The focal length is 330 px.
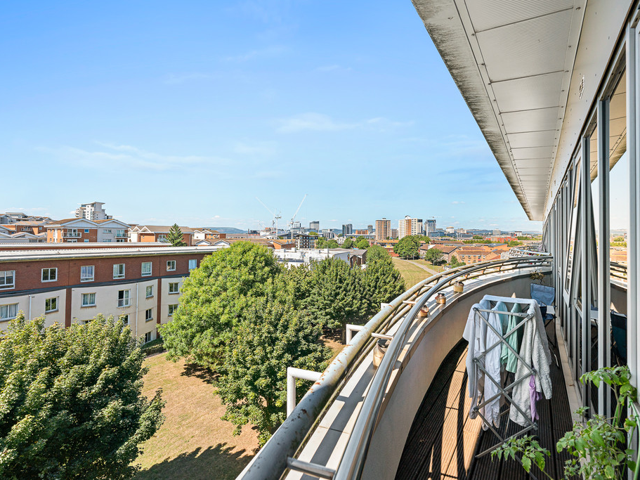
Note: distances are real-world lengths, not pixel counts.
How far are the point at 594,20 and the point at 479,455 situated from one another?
334cm

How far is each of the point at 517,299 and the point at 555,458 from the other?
126cm

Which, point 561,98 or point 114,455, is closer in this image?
point 561,98

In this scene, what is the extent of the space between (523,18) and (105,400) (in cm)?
1165

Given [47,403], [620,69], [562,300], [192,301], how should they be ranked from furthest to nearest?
[192,301], [47,403], [562,300], [620,69]

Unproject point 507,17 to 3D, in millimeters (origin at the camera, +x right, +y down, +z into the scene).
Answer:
(1612, -1901, 2737)

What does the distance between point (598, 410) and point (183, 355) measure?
2234cm

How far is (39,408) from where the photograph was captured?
777cm

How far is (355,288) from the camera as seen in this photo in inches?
966

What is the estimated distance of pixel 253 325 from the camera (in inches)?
580

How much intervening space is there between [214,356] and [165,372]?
4.13 metres

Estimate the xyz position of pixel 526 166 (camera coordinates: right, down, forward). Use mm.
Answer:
(5150, -1812, 7918)

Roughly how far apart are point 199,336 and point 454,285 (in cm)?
1791

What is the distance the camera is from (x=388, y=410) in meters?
2.26

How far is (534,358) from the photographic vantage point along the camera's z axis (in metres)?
2.55

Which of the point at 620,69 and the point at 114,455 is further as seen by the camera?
the point at 114,455

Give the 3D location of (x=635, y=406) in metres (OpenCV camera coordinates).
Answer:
(1.28, 0.68, 1.27)

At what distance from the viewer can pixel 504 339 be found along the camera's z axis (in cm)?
262

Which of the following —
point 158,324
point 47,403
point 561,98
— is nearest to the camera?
point 561,98

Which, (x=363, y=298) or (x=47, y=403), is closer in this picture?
(x=47, y=403)

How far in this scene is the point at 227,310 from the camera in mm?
19620

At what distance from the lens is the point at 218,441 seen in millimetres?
14703

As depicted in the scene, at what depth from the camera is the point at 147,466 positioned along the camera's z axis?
1303 cm
